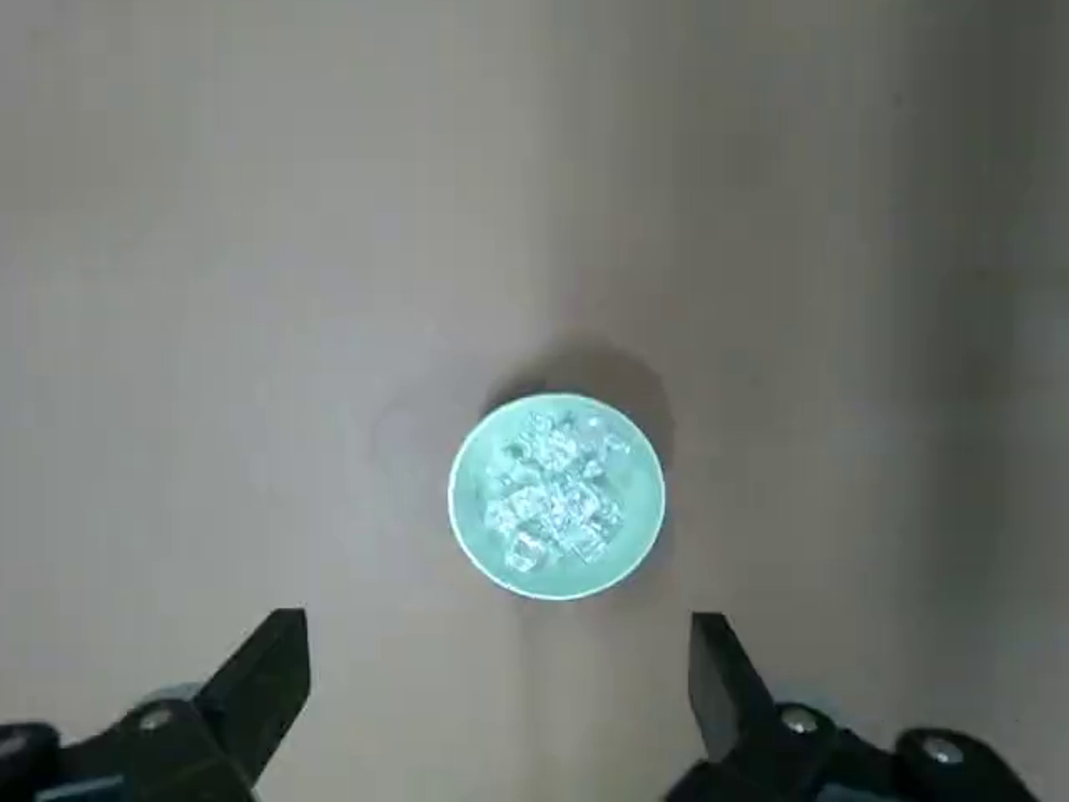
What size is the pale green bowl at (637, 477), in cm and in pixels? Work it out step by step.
Physical size ≈ 13.5 cm
Edges: (448, 496), (663, 496)
Size in the image = 663 - 448 = 215 px
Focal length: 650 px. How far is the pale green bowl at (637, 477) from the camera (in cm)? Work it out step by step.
Depth = focal length · physical size / size in the image = 650 · 13.5 / 215 = 40.8 cm
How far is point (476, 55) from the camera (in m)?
0.404
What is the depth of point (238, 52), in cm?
40.5
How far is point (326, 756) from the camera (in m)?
0.499
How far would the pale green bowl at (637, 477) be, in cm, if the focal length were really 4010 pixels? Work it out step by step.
Depth = focal length · physical size / size in the image = 4010 · 13.5 / 215 = 251.8 cm
